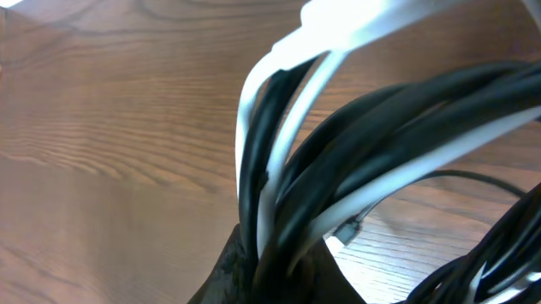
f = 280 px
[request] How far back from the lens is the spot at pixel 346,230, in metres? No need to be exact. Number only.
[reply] 0.23
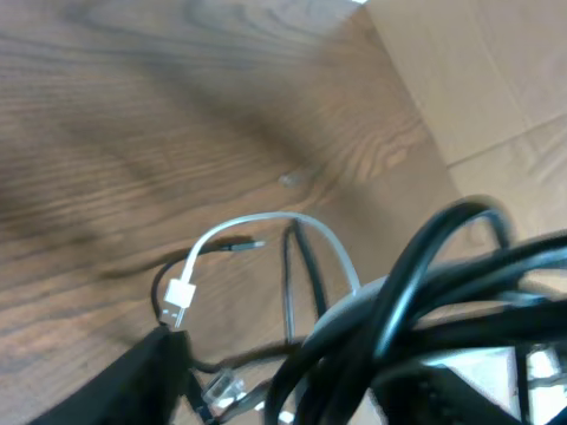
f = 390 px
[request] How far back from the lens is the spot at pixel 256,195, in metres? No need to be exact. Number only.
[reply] 0.41
